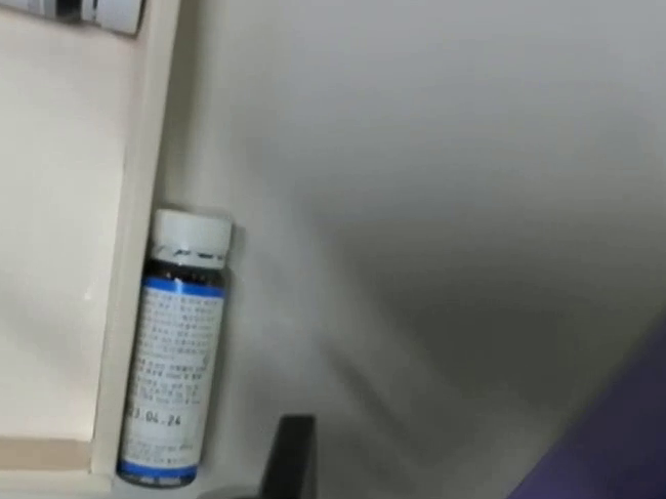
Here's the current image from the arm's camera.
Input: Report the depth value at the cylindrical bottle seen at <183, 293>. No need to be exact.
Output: The cylindrical bottle seen at <183, 293> appears at a camera distance of 211 mm.
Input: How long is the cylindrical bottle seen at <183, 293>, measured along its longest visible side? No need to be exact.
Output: A ruler laid along the cylindrical bottle seen at <183, 293> would read about 83 mm.
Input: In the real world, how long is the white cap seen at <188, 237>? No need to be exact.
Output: Physically, the white cap seen at <188, 237> is about 22 mm in length.
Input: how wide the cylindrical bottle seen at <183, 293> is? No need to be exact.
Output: A grasp on the cylindrical bottle seen at <183, 293> requires a jaw opening of about 23 mm.
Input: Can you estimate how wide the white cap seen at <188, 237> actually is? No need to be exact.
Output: The white cap seen at <188, 237> has a width of 15 mm.
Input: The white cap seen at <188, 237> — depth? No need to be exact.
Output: Seen from the camera, the white cap seen at <188, 237> lies at a depth of 211 mm.
